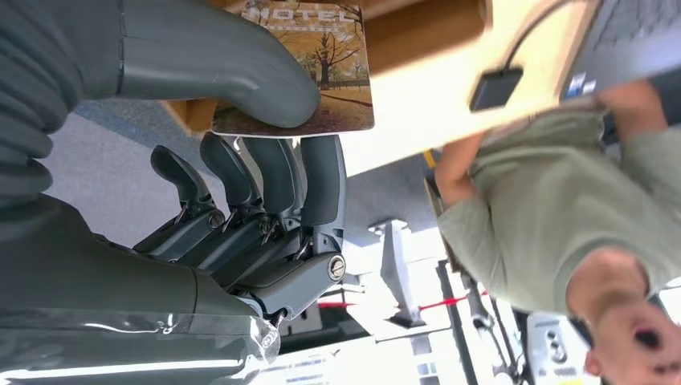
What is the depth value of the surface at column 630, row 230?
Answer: Estimated at 31.1 in.
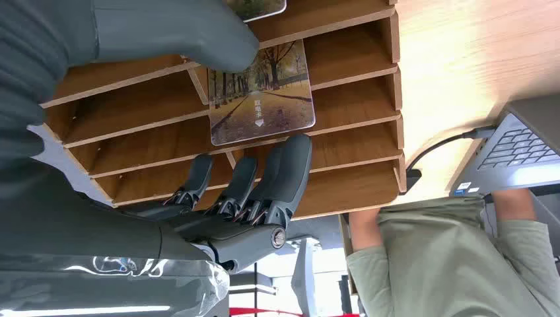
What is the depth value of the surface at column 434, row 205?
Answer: Estimated at 39.3 in.
